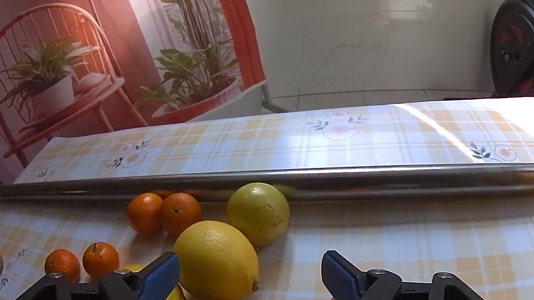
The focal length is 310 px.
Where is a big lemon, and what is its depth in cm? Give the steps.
Location: (258, 209)
Edges: (236, 191), (284, 232)
Apparent size = √((284 − 236)² + (232 − 191)²) = 63 px
Real size ≈ 4.8 cm
Distance from the camera = focal length × real size ÷ apparent size = 310 × 4.8 ÷ 63 = 23.6 cm
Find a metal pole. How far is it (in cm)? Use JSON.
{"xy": [455, 180], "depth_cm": 20.6}
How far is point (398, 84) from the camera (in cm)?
121.8
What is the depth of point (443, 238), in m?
0.196
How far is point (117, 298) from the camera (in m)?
0.075
